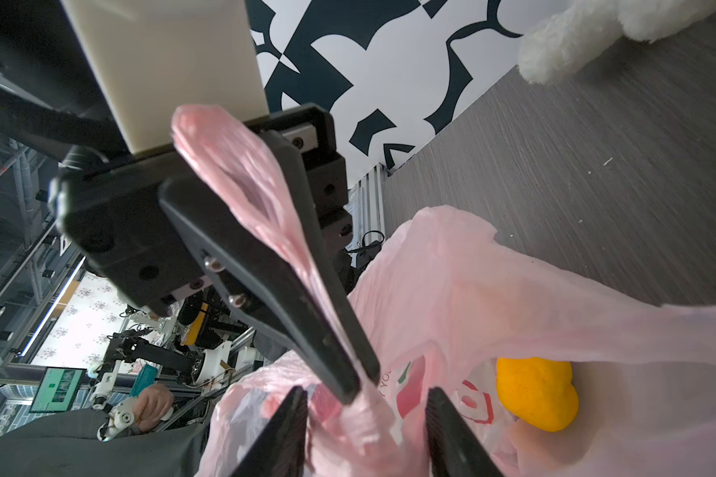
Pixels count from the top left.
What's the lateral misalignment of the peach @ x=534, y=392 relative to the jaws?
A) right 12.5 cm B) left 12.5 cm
A
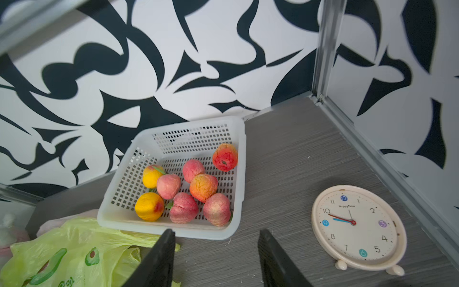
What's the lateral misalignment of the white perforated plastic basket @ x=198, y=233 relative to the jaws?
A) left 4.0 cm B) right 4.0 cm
A
